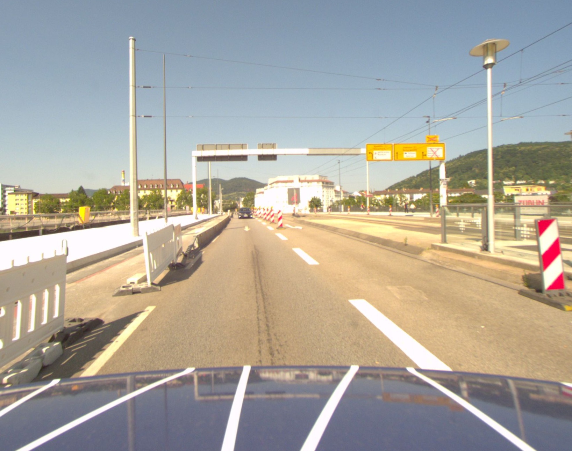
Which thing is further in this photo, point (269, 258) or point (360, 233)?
point (360, 233)

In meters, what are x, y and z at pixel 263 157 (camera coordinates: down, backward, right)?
(-7.87, -36.35, -2.77)

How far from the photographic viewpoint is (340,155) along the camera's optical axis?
37.4 meters

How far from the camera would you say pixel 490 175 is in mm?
7133

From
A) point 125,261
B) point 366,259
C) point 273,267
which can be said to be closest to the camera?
point 273,267

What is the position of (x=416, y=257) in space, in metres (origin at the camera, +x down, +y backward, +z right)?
(0.85, -9.47, 3.56)

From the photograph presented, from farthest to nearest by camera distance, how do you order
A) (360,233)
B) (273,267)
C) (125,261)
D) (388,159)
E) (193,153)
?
(388,159) → (193,153) → (360,233) → (125,261) → (273,267)

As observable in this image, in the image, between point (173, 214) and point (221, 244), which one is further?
point (173, 214)

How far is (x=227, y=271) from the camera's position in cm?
814

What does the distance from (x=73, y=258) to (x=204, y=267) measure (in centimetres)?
427

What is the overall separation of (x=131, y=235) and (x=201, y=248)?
6.23 metres

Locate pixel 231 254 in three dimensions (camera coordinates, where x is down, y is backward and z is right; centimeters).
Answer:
(99, -1065, -191)

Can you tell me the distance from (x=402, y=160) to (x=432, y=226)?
21162 millimetres

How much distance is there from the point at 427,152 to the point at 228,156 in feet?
74.3

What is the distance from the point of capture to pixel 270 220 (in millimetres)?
30374

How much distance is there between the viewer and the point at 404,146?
124ft

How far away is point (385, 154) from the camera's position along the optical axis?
123ft

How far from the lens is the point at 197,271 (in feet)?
26.6

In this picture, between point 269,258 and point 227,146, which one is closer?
point 269,258

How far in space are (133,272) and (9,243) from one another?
8.71m

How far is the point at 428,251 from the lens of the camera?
32.6 feet

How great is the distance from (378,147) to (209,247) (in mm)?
29689

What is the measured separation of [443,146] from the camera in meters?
38.3
